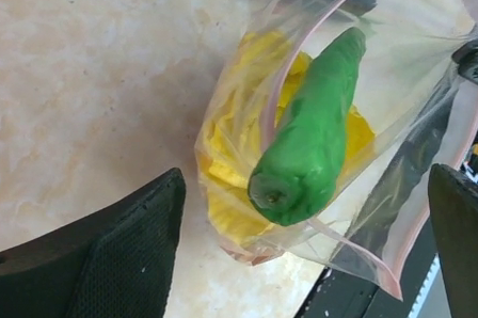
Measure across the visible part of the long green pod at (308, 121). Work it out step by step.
Actual size ≈ 2.5 cm
Edge pixels: (286, 109), (346, 141)
Size in the image = √((346 - 286)² + (141 - 109)²) = 68 px
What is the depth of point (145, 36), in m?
0.45
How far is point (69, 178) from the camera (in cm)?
38.0
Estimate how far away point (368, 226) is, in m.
0.25
